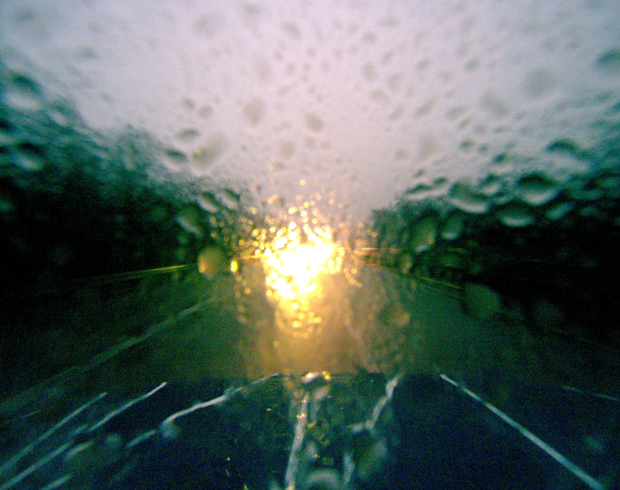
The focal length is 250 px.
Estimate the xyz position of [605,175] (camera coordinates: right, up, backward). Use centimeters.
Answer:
(3554, 831, -2970)

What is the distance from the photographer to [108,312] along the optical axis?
7.39 m

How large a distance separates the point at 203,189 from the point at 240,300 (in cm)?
5615

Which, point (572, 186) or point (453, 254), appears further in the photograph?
point (572, 186)

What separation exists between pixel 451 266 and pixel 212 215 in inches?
2054

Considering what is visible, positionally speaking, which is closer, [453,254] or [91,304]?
[91,304]

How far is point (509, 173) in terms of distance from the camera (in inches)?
1796

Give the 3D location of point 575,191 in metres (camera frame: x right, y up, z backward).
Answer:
(36.72, 7.34, -34.19)

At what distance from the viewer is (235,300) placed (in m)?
8.38

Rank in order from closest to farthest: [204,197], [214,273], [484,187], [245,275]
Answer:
[245,275], [214,273], [484,187], [204,197]

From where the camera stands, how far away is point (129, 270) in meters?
18.1

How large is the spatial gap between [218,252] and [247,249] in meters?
11.5

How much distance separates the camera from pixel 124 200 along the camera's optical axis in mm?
36320

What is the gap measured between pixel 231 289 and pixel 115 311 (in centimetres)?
397

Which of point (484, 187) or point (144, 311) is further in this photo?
point (484, 187)

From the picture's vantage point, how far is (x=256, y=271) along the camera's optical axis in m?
18.9

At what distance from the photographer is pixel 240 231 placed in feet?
236

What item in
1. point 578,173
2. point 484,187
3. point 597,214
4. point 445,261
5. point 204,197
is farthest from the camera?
point 204,197

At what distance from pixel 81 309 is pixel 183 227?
18569mm

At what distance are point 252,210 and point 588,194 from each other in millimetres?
66338

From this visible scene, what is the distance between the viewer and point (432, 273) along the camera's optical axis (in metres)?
12.9

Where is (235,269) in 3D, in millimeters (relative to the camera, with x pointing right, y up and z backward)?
(-6137, -2004, -20924)

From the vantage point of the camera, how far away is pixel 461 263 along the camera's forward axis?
11.3 meters
